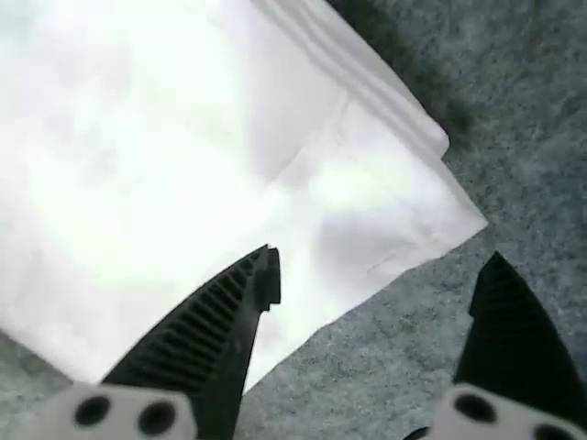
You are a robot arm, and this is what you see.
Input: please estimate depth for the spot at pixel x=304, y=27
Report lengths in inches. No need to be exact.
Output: Around 5 in.
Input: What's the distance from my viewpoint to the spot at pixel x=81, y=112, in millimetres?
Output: The spot at pixel x=81, y=112 sits about 147 mm away.
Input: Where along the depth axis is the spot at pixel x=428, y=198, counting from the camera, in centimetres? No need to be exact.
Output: About 15 cm from the camera.
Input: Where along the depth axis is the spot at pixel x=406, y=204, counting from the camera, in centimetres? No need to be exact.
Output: Approximately 15 cm.
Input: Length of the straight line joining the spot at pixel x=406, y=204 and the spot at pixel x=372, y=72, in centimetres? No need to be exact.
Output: Around 5 cm, point to point.
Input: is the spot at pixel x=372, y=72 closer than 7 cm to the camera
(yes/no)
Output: no
